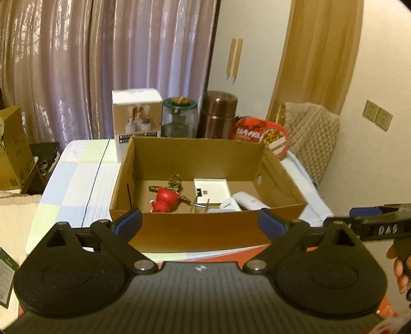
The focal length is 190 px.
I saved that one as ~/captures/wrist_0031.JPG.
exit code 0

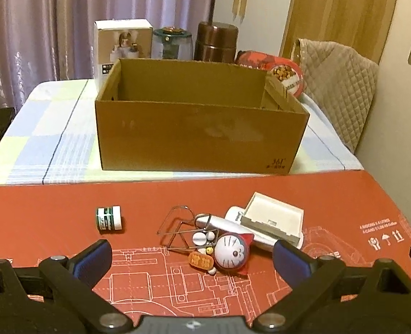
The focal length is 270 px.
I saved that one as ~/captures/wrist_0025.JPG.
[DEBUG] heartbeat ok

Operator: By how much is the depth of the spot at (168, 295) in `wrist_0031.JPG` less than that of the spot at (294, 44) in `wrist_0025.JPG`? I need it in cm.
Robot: 74.0
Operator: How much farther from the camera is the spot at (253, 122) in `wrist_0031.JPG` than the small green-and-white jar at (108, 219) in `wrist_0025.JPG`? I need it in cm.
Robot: 29.2
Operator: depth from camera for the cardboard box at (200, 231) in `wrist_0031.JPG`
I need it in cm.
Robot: 29.6
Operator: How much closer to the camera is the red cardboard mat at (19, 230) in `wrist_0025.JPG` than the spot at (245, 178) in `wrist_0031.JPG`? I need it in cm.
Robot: 22.2
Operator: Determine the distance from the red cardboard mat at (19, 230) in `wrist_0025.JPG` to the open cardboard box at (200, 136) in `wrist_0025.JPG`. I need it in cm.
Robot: 30.5
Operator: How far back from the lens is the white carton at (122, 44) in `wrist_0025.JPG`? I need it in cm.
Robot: 57.0
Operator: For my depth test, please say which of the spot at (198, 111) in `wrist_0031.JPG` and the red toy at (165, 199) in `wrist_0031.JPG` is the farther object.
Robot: spot at (198, 111) in `wrist_0031.JPG`
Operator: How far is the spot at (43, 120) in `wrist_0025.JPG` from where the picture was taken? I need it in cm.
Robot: 52.5
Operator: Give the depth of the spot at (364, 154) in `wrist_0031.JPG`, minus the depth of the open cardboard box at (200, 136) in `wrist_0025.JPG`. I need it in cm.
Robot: 28.5
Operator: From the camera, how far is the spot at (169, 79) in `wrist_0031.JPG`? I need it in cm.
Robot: 127.9
